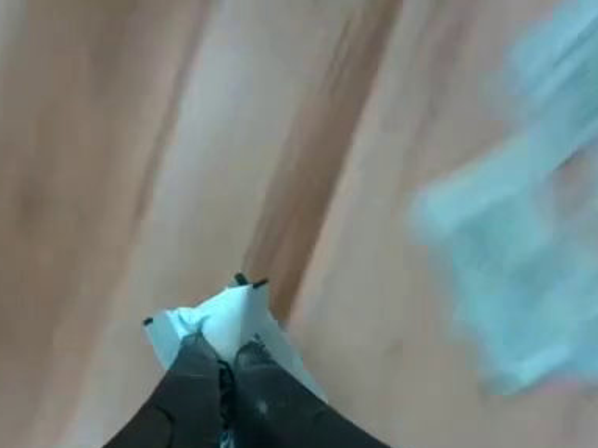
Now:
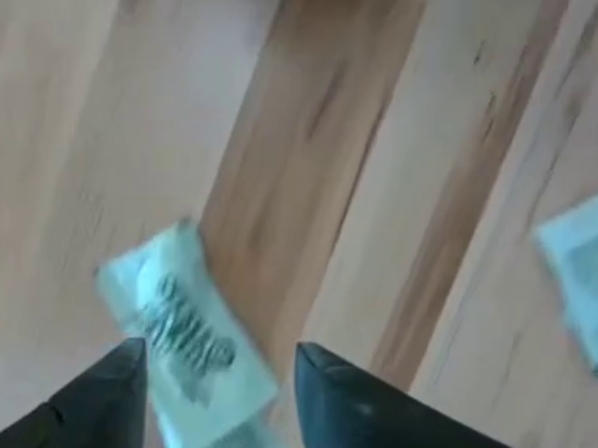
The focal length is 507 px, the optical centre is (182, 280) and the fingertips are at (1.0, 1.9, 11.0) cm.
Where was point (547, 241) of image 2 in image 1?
[433, 208]
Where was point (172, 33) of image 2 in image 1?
out of view
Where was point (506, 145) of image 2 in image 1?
[371, 79]
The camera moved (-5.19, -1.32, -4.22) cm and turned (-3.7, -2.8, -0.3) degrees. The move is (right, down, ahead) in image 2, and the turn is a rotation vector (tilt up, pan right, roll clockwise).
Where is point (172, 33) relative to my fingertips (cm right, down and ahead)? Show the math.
Same point in image 1: out of view, so can't triangulate
Depth by eye ≈ 14.6 cm
Right of the camera = (x − centre x) × depth ÷ focal length = (172 − 182) × 14.6 ÷ 507 = -0.3 cm
Down from the camera = (y − centre y) × depth ÷ focal length = (33 − 280) × 14.6 ÷ 507 = -7.1 cm
From the fingertips = (right, down, depth) − fingertips = (-0.3, -7.1, 14.6) − (1.0, 1.9, 11.0) = (-1.3, -9.0, 3.6) cm
Would closing now pinch that exact spot? no
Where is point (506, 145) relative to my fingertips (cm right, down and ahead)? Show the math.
Same point in image 1: (371, 79)
Lens distortion: small
Without the rotation = (371, 79) rotated by (3.7, 2.8, 0.3) degrees = (407, 37)
Parallax in y = 37 − 145 = -108 px
Pixels from centre = 37 − 280 = -243 px
Depth = (focal length × move down − pixels from centre × move ahead) ÷ parallax = (507 × (-1.32) − (-243) × (-4.22)) ÷ (-108) = (-669.24 − 1025.46) ÷ (-108) = -1694.7 ÷ (-108) = 15.7 cm
Right of the camera ≈ 10.2 cm
Down from the camera ≈ -4.2 cm
From the fingertips = (right, down, depth) − fingertips = (10.2, -4.2, 15.7) − (1.0, 1.9, 11.0) = (9.2, -6.1, 4.7) cm
Would closing now pinch that exact spot? no
